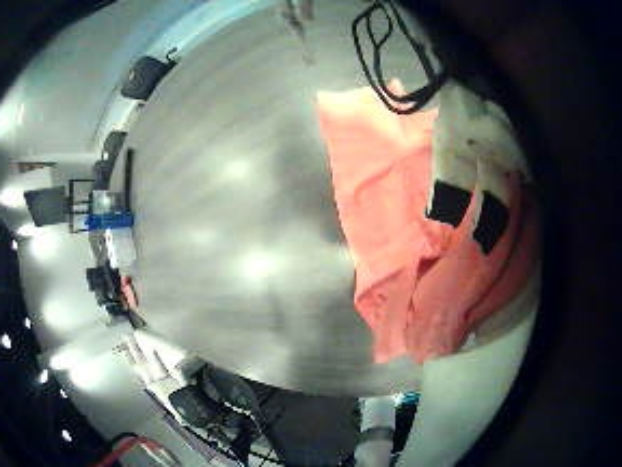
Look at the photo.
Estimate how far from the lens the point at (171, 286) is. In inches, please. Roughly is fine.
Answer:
The distance between the lens and the point at (171, 286) is 14 in.
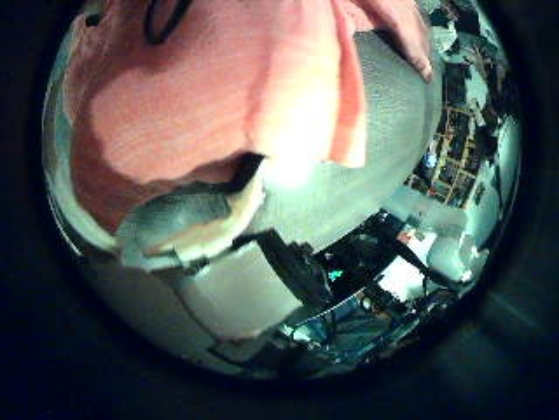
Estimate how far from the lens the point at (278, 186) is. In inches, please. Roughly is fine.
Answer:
The distance between the lens and the point at (278, 186) is 3 in.
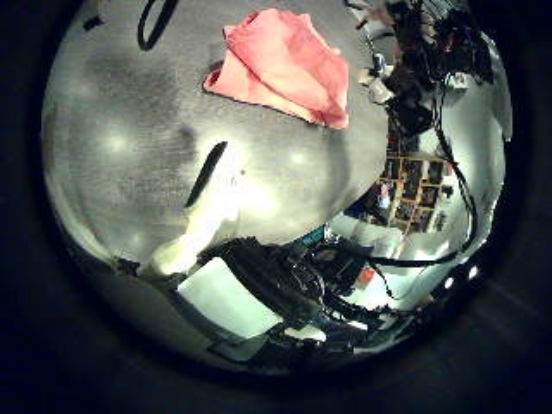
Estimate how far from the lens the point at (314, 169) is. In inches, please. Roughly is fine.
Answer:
The distance between the lens and the point at (314, 169) is 12 in.
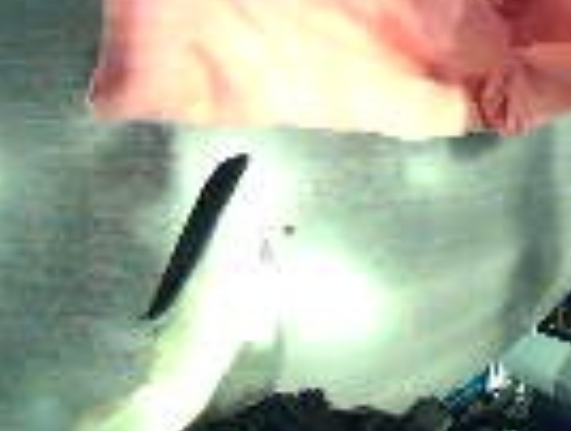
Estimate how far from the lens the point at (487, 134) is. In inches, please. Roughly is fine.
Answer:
The distance between the lens and the point at (487, 134) is 10 in.
